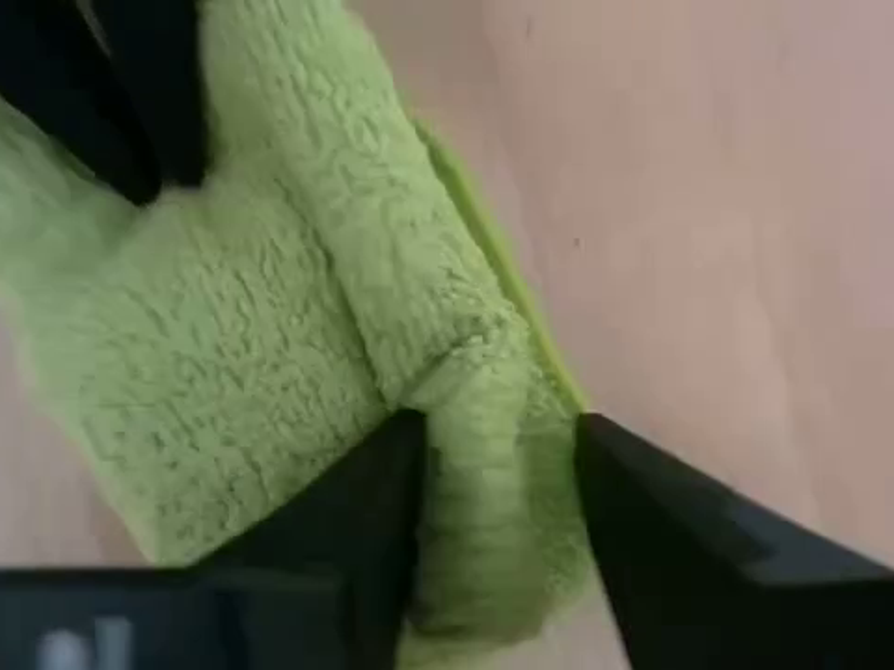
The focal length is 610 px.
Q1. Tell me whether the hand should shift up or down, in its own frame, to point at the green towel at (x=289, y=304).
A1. It's up in the gripper's frame.

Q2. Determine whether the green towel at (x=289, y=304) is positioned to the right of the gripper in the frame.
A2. nope

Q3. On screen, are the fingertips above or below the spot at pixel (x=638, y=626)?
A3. The fingertips appear above the spot at pixel (x=638, y=626) in the camera image.

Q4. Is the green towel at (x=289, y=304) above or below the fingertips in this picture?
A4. In the picture, the green towel at (x=289, y=304) is above the fingertips.

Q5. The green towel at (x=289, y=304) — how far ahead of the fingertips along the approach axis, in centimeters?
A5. Estimated 0.8 centimeters.

